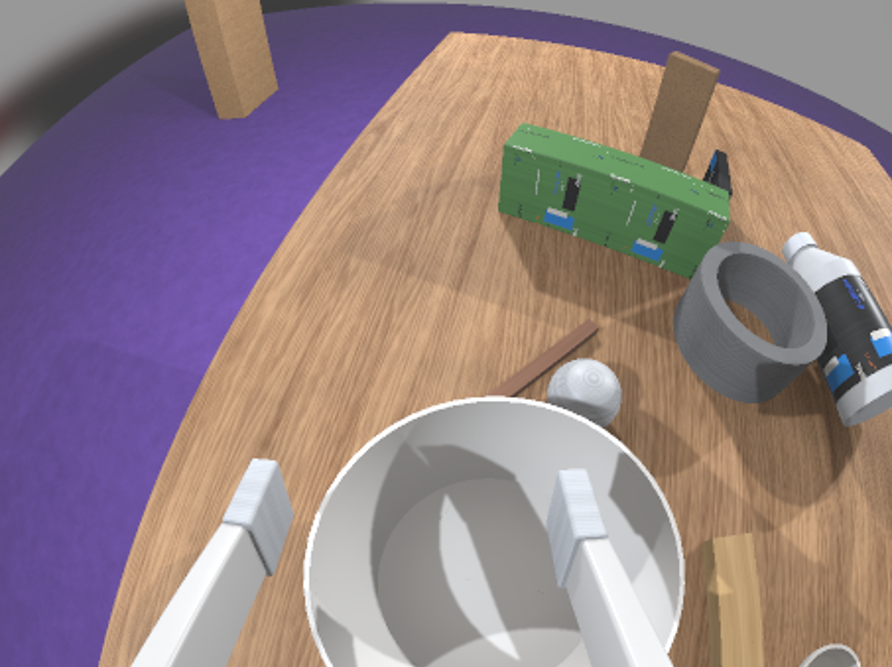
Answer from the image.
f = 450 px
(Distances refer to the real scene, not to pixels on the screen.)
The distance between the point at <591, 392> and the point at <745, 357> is 3.9 inches.
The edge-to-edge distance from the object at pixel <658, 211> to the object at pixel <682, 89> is 3.4 inches.
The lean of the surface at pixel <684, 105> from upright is 0 deg.
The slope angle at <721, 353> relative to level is 90 deg.
